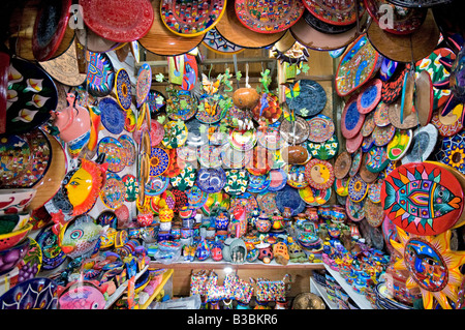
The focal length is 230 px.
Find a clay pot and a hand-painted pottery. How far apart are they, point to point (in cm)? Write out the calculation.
Clay pot: pixel (295, 154), depth ≈ 168.6 cm
Hand-painted pottery: pixel (422, 198), depth ≈ 80.1 cm
Offset across the image ≈ 27.6 cm
Depth offset = 168.6 - 80.1 = 88.5 cm
Total distance = √(offset across the image² + depth offset²) = √(27.6² + 88.5²) = 92.7 cm
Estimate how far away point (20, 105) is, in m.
0.764
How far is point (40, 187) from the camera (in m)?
0.861
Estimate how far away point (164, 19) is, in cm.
77.7
